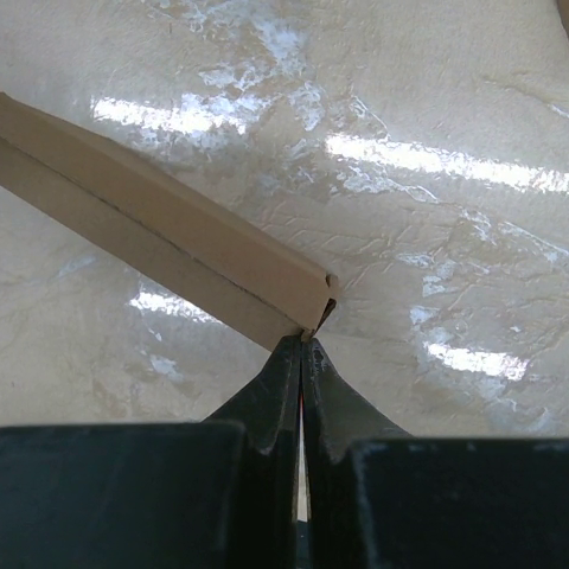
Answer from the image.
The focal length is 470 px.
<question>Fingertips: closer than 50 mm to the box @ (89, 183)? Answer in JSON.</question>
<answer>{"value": false}</answer>
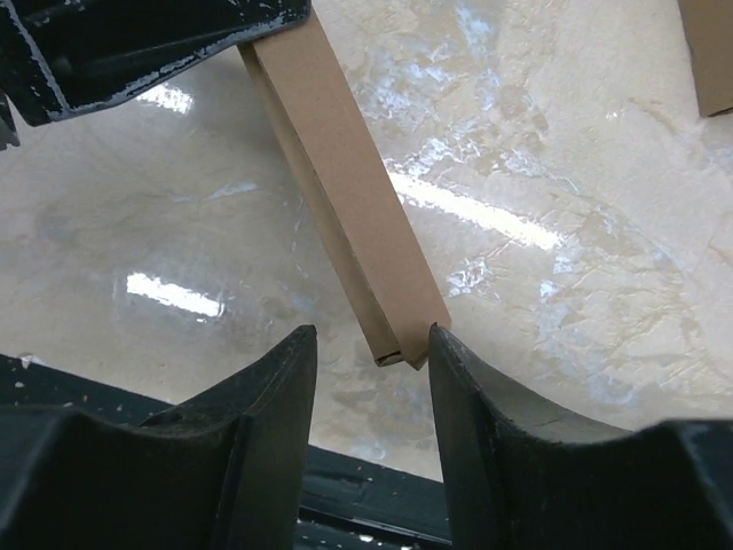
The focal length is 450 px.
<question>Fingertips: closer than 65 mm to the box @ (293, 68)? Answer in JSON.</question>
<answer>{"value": false}</answer>
